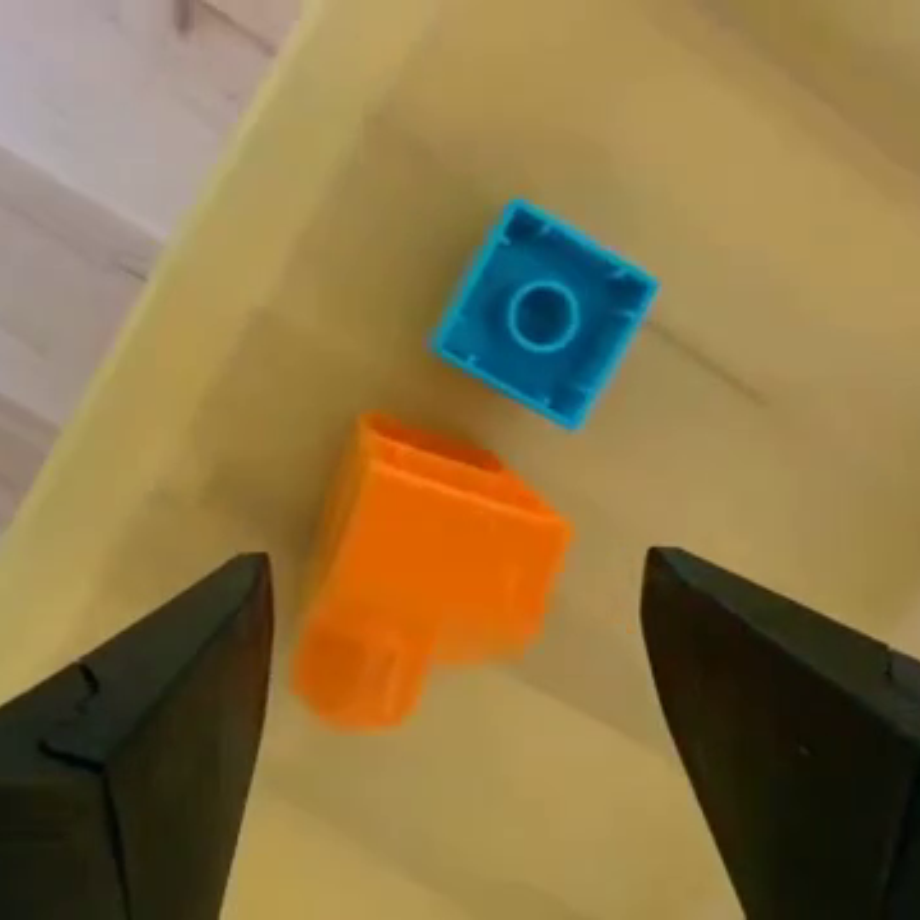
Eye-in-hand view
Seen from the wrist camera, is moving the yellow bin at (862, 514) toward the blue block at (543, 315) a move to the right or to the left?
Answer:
Left.
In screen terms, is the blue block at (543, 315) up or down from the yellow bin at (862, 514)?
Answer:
Up.
